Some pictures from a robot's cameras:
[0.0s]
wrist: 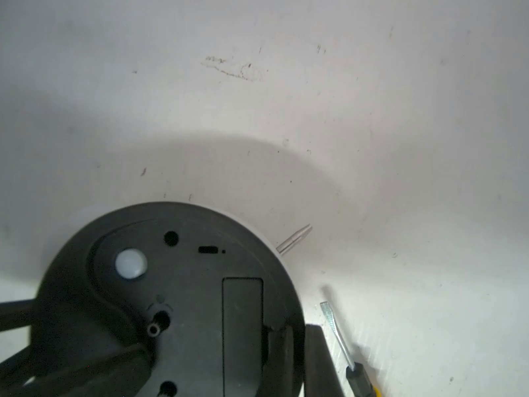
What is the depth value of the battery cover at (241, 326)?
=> 0.095 m
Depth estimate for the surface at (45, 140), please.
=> 0.141 m
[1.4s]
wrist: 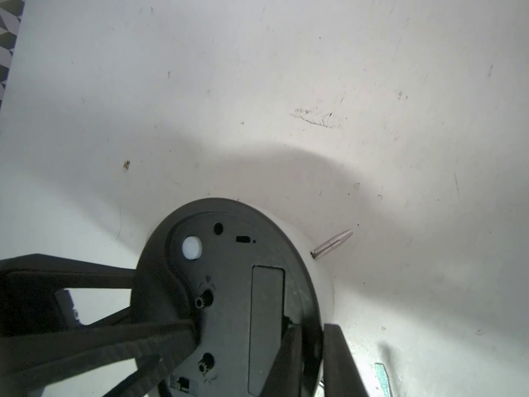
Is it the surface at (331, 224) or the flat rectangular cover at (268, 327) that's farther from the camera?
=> The surface at (331, 224)
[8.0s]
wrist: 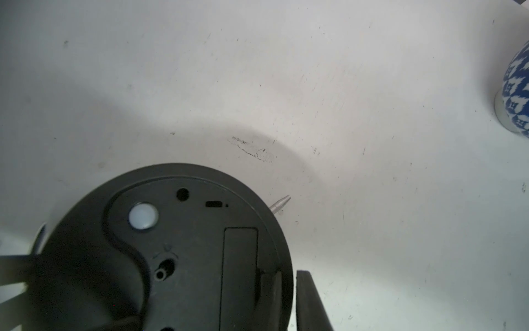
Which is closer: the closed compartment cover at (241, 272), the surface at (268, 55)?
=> The closed compartment cover at (241, 272)
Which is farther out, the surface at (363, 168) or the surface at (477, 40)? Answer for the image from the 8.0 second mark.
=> The surface at (477, 40)
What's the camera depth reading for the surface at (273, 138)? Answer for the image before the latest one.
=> 0.166 m
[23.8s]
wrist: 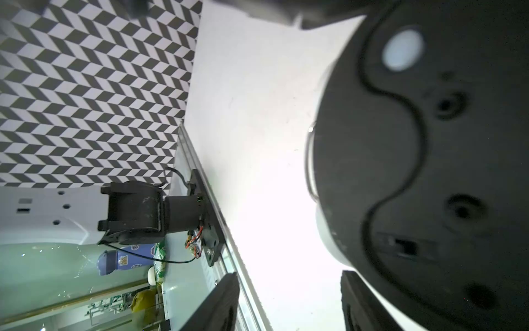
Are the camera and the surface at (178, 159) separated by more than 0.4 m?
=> Yes
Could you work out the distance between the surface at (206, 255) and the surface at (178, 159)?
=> 0.322 m
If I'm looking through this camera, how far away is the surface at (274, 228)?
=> 0.205 m
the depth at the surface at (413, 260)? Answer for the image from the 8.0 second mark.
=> 0.157 m
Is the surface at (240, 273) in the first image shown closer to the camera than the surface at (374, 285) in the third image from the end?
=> Yes
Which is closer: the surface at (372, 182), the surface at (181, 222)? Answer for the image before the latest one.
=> The surface at (181, 222)
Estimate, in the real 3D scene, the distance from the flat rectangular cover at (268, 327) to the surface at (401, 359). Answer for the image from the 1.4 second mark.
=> 0.085 m
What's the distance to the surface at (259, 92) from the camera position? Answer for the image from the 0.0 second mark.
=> 0.132 m
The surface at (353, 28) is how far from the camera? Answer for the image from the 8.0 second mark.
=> 0.173 m
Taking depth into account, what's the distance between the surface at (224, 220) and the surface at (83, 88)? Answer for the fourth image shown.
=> 0.429 m
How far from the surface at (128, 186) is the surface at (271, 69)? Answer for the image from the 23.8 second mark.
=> 0.259 m
